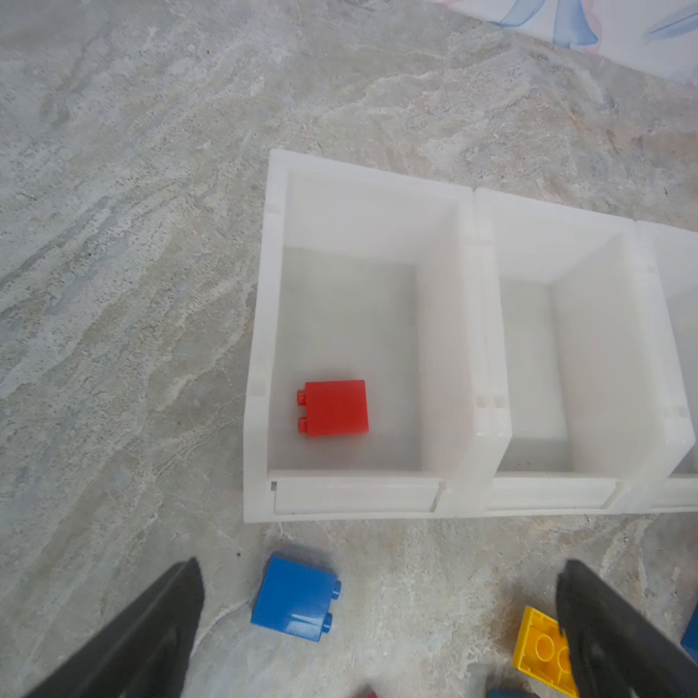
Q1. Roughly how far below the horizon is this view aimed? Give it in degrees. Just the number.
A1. 70

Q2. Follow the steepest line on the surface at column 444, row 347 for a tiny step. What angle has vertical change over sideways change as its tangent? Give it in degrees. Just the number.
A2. 89

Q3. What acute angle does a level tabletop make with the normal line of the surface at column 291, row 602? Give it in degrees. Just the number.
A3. 89

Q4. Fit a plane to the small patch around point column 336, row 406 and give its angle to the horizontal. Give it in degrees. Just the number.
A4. 2

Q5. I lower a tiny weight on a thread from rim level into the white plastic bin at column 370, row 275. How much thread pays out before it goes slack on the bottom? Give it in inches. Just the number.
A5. 3.0

